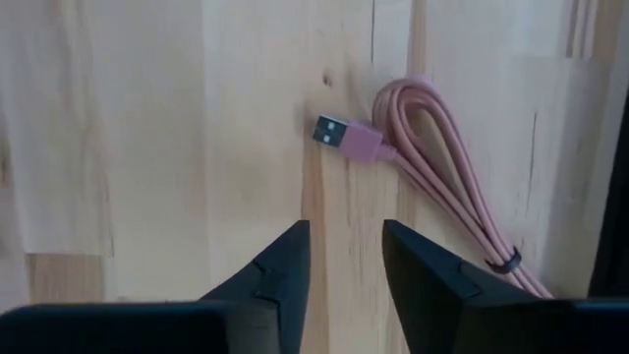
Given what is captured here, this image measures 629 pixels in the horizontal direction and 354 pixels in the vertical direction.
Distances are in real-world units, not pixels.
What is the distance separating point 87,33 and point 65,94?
0.028 meters

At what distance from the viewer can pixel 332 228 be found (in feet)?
0.486

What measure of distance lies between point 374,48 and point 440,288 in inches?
4.06

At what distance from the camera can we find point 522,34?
0.132 metres

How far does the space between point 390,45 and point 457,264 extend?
3.81 inches

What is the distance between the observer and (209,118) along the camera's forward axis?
0.457ft

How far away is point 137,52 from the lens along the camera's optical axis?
135 millimetres

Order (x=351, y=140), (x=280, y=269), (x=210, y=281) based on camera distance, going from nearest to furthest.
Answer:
(x=280, y=269) < (x=351, y=140) < (x=210, y=281)

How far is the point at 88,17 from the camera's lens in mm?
132

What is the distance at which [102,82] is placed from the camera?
13.7cm

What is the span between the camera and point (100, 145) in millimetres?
142

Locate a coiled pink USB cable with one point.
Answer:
(443,187)

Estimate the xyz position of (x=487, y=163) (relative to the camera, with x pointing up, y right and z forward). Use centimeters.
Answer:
(0.7, 7.5, 14.2)

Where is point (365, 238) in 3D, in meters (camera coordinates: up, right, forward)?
(-0.028, 0.021, 0.149)

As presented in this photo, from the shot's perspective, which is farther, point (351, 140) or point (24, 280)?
point (24, 280)

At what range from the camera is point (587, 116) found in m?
0.137

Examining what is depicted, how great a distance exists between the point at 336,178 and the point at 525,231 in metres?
0.091

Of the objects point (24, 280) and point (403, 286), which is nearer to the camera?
point (403, 286)
